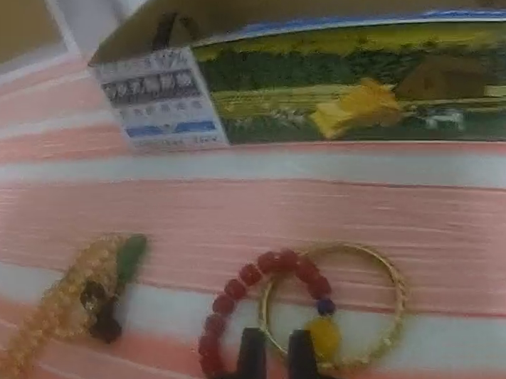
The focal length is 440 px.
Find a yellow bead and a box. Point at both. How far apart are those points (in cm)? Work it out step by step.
Yellow bead: pixel (326, 337), depth ≈ 17.0 cm
Box: pixel (318, 35), depth ≈ 21.2 cm
Offset across the image ≈ 14.4 cm
Depth offset = 21.2 - 17.0 = 4.2 cm
Total distance = √(offset across the image² + depth offset²) = √(14.4² + 4.2²) = 15.0 cm
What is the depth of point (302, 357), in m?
0.11
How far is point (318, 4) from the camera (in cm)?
38.1
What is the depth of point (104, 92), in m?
0.28
